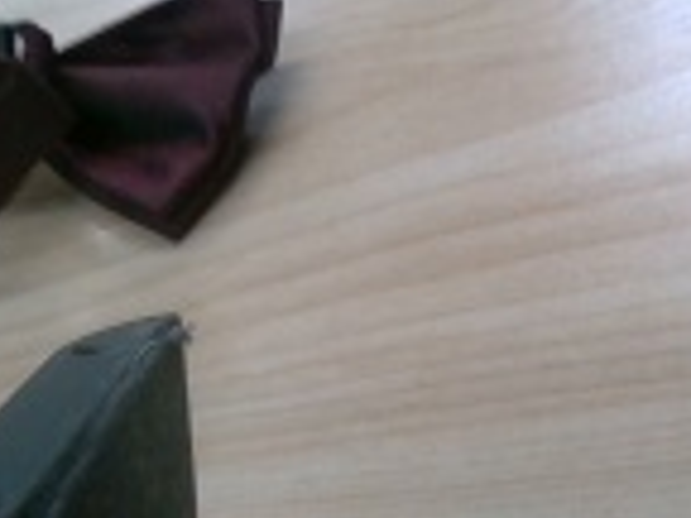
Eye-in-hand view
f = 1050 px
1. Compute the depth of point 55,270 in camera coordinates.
~8.1 inches.
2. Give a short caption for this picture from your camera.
Maroon bow tie on a pale wood-grain surface
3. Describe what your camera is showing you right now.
I see a pale surface with wood grain, with part of a dark maroon bow tie at the top left. A dark grey piece, probably part of my gripper, reaches in from the bottom left. The rest of the surface in view is empty, and the picture is rather blurry.
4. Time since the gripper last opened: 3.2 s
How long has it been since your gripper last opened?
It has been 3.2 seconds since my gripper last opened.
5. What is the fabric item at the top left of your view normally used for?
Dressing up a shirt collar
